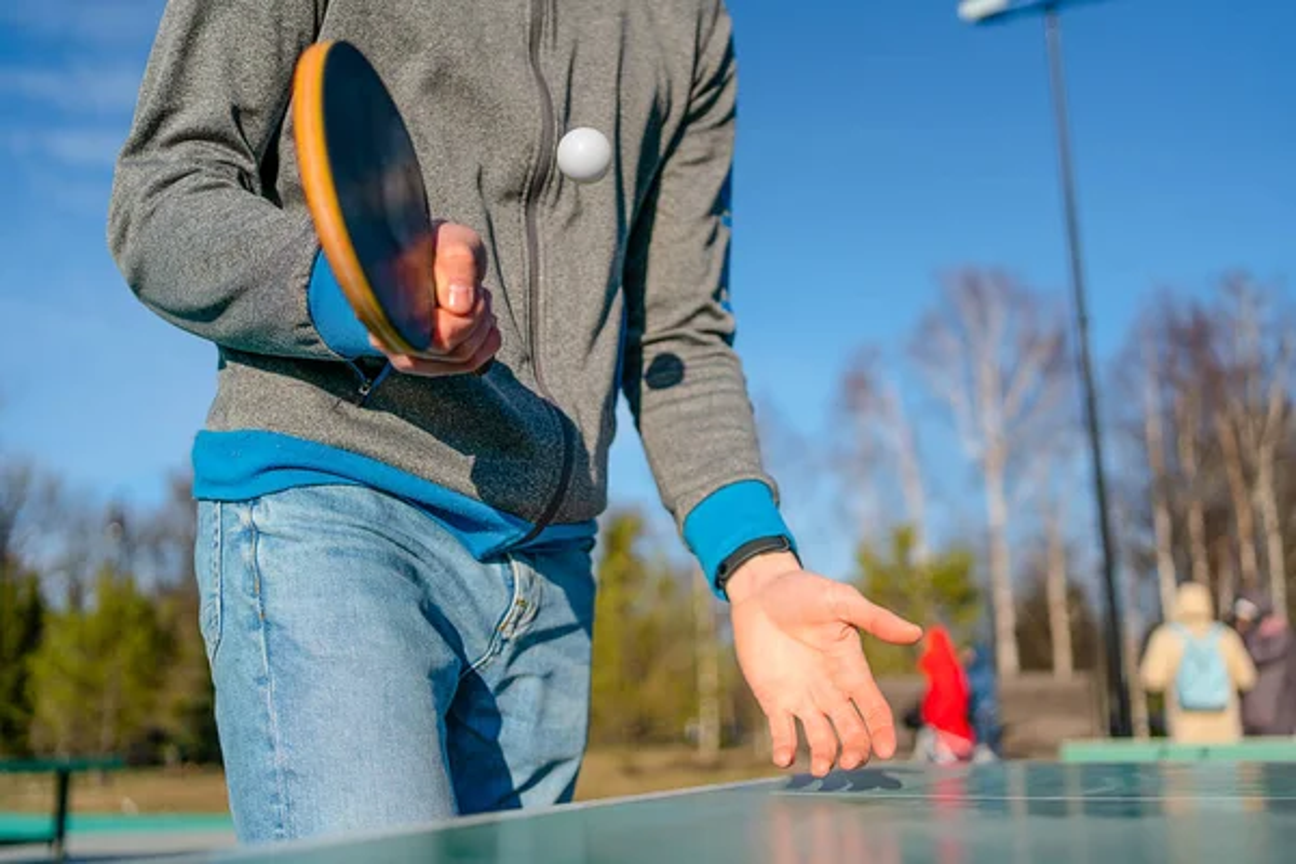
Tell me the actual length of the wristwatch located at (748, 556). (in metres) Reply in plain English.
0.06 metres end to end.
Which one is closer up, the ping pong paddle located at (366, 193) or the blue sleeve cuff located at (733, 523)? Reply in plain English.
The ping pong paddle is in front.
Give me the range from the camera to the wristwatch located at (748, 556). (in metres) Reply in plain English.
1.54 metres or so.
